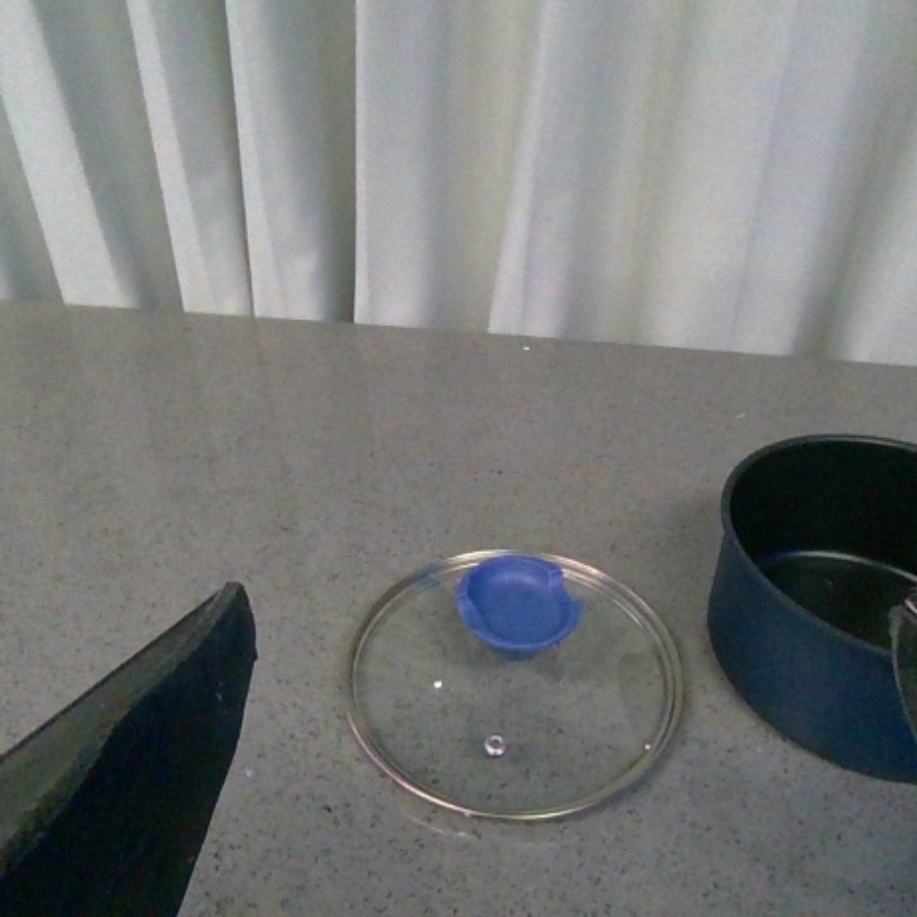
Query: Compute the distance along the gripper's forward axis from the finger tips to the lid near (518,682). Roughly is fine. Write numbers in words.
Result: twenty-one centimetres
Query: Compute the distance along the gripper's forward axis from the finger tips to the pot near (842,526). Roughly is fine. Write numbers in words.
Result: thirty centimetres
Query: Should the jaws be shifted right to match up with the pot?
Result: yes
